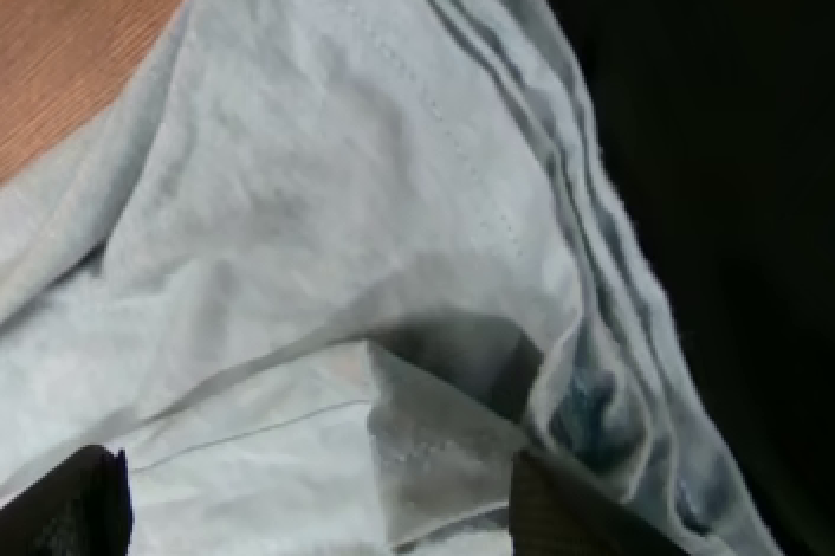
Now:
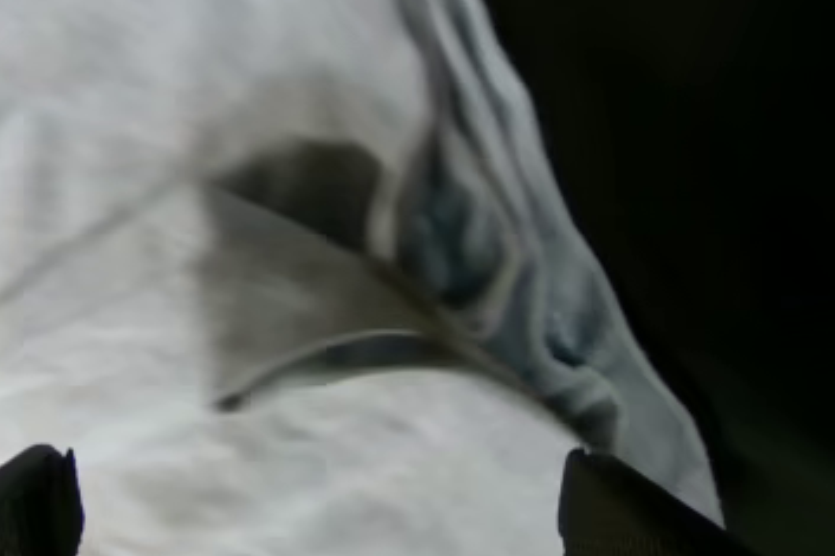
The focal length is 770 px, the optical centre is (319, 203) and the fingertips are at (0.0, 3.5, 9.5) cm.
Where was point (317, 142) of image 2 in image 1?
[470, 313]
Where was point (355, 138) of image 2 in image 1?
[506, 315]
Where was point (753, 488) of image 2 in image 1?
out of view
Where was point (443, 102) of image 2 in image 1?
[591, 297]
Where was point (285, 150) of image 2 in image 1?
[439, 317]
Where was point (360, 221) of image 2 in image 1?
[516, 393]
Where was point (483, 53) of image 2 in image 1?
[629, 261]
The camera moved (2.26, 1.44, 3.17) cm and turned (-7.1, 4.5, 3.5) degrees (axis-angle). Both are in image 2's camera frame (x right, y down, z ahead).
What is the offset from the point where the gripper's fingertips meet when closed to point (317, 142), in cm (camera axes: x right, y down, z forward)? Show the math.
Same point in image 1: (470, 313)
Lens distortion: small
With the camera's turn undone = (470, 313) rotated by (7.1, -4.5, -3.5) degrees = (410, 209)
Disparity in x = 410 − 317 = 93 px
Pixels from centre = 410 − 319 = 91 px
Depth = (focal length × move right − pixels from centre × move ahead) ÷ disparity = (770 × 2.26 − 91 × 3.17) ÷ 93 = (1740.2 − 288.47) ÷ 93 = 1451.73 ÷ 93 = 15.6 cm
Right of the camera = (x − centre x) × depth ÷ focal length = (317 − 319) × 15.6 ÷ 770 = 0.0 cm
Down from the camera = (y − centre y) × depth ÷ focal length = (142 − 203) × 15.6 ÷ 770 = -1.2 cm
Offset = (right, down, depth) − fingertips = (0.0, -1.2, 15.6) − (0.0, 3.5, 9.5) = (0.0, -4.7, 6.1) cm
If I closed now, would that point be between the fingertips? no
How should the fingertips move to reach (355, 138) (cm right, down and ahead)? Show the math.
Same point in image 1: (506, 315)
Lens distortion: small
With the camera's turn undone = (506, 315) rotated by (7.1, -4.5, -3.5) degrees = (445, 208)
Disparity in x = 445 − 355 = 90 px
Pixels from centre = 445 − 319 = 126 px
Depth = (focal length × move right − pixels from centre × move ahead) ÷ disparity = (770 × 2.26 − 126 × 3.17) ÷ 90 = (1740.2 − 399.42) ÷ 90 = 1340.78 ÷ 90 = 14.9 cm
Right of the camera = (x − centre x) × depth ÷ focal length = (355 − 319) × 14.9 ÷ 770 = 0.7 cm
Down from the camera = (y − centre y) × depth ÷ focal length = (138 − 203) × 14.9 ÷ 770 = -1.3 cm
Offset = (right, down, depth) − fingertips = (0.7, -1.3, 14.9) − (0.0, 3.5, 9.5) = (0.7, -4.8, 5.4) cm
If I closed now, would that point be between the fingertips? no
